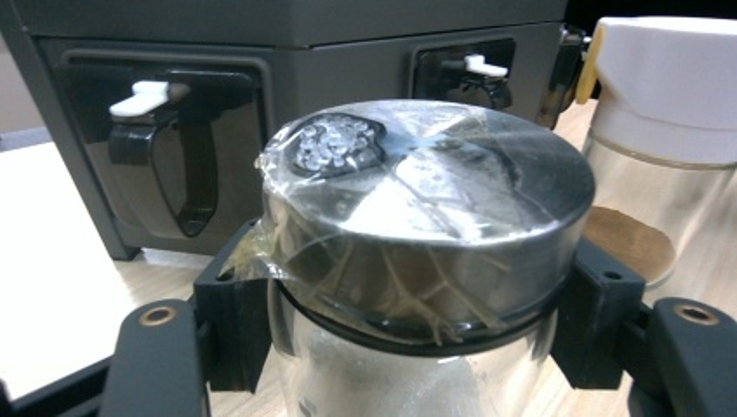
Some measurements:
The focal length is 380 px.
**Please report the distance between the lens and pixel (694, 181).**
148 mm.

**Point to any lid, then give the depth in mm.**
(426, 209), 56 mm

